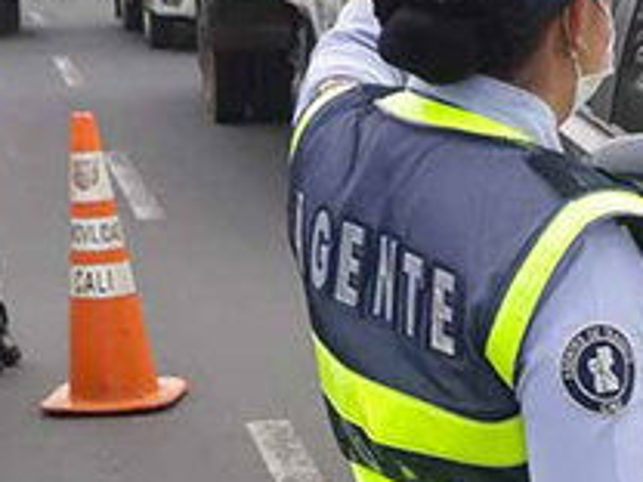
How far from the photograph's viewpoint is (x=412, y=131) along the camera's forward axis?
6.67 feet

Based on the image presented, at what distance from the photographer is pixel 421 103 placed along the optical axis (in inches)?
81.0

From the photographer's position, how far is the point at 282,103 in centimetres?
1436

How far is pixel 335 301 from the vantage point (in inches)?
82.7

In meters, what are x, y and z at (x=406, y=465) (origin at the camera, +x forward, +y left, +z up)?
(2.02, -0.08, -0.21)

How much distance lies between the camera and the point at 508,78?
2027mm

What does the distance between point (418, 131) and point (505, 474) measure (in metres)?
0.34

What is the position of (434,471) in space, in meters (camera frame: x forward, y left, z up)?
(1.98, -0.11, -0.21)

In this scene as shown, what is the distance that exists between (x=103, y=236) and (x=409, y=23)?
5.06 metres

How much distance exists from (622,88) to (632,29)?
0.18 m

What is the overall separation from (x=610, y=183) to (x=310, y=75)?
0.76m

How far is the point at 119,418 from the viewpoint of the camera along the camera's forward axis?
6956 millimetres

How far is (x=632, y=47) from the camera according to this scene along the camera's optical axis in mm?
5702

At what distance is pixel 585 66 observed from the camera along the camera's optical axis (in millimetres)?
2085

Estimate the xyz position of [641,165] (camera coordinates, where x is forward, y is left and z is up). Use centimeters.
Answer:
(458, -70, 16)

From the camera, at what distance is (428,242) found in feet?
6.38

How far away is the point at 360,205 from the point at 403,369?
0.57 ft

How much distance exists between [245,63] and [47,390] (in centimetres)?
689
